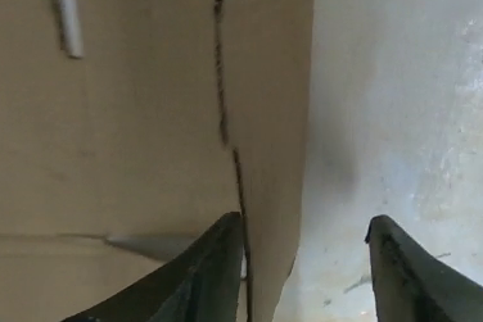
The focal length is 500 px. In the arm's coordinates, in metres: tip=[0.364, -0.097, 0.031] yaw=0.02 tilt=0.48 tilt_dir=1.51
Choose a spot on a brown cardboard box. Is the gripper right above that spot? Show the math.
Brown cardboard box: at (32, 153)
Where the gripper would land: (309, 200)
Error right in the image ≈ -0.086 m
Error up in the image ≈ 0.021 m
Image right, in the arm's axes = (cos(yaw), sin(yaw)) = (cos(0.02), sin(0.02)) = (1.000, 0.020)
Image up, in the arm's axes = (-sin(yaw), cos(yaw)) = (-0.020, 1.000)
Move = error right × image right + error up × image up = -0.086 × (1.000, 0.020) + 0.021 × (-0.020, 1.000) = (-0.086, 0.019) m
New position = tip + move = (0.364, -0.097) + (-0.086, 0.019) = (0.278, -0.078) m
Distance to move = √((-0.086)² + 0.019²) = 0.088 m
Lined up (within 0.02 m)? 0.088 ≥ 0.02, so no
